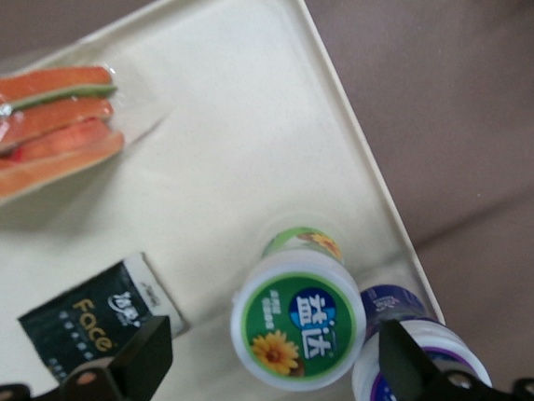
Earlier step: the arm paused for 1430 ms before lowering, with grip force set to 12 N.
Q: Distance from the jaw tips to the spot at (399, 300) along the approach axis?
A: about 4.8 cm
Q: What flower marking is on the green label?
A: A yellow-orange daisy-like flower
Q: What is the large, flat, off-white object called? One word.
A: Tray
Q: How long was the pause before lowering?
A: 1430 ms
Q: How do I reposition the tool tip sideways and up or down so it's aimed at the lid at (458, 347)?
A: right 7.4 cm, then down 0.8 cm
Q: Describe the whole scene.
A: An off-white tray rests on a brownish surface, holding a clear-wrapped package of orange and green items and a dark packet marked "Face". Two white-topped containers, one with green labels and one with purple, are near the tray's lower right. Black gripper fingers show at the bottom edge.
